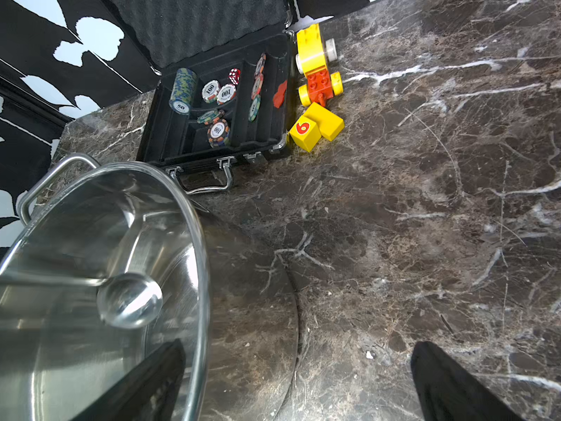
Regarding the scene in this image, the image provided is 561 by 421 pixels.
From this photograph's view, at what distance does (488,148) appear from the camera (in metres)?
0.242

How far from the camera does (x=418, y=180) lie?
261 millimetres

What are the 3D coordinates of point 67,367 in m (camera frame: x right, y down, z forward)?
(-0.226, 0.155, 0.261)

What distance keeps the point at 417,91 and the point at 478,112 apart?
7.3 cm

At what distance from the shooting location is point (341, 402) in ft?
0.747

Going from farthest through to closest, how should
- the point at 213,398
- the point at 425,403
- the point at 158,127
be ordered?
the point at 158,127 > the point at 213,398 > the point at 425,403

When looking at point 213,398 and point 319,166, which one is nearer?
point 213,398

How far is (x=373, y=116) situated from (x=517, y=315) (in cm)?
24.9

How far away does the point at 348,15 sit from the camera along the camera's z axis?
387 millimetres

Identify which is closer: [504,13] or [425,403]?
[425,403]

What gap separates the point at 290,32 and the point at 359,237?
1.052 ft

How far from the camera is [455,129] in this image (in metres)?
0.262

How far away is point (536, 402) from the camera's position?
0.173m

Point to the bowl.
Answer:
(129, 301)

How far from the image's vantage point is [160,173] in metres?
0.188

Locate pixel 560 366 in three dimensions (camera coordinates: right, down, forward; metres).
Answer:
(0.225, 0.116, 0.173)

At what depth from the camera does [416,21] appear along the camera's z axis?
33.0 cm

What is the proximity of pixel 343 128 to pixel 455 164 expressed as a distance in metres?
0.141
